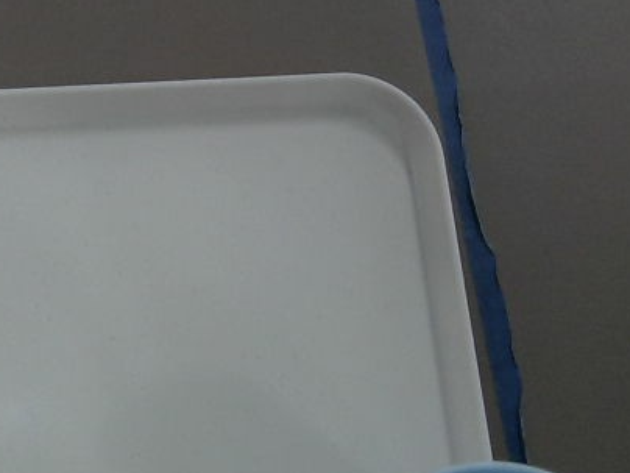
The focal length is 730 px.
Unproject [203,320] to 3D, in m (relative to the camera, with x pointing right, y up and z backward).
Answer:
(-0.039, -0.029, -0.250)

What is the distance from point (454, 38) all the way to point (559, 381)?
0.14m

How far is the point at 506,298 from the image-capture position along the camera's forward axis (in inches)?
10.47

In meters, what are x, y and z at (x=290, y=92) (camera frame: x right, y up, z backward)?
(-0.009, 0.054, -0.275)

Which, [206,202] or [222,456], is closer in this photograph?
[222,456]

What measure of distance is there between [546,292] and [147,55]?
6.85 inches

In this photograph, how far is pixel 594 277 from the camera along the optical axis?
0.892 ft

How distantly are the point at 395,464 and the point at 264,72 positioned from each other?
0.15m

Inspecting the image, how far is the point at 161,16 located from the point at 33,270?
0.364 feet

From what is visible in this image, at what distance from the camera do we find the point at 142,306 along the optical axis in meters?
0.25

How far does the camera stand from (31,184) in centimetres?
25.7

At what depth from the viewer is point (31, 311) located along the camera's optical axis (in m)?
0.24

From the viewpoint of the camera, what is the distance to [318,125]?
10.84 inches

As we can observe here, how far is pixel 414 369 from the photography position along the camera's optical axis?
0.25 meters

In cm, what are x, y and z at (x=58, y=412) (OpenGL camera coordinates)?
(-8.5, -5.9, -23.6)

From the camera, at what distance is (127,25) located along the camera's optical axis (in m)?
0.28

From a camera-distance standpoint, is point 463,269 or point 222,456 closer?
point 222,456

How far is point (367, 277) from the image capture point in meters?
0.26

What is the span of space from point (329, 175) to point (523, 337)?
91mm

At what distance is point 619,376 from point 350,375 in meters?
0.10

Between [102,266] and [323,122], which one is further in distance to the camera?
[323,122]
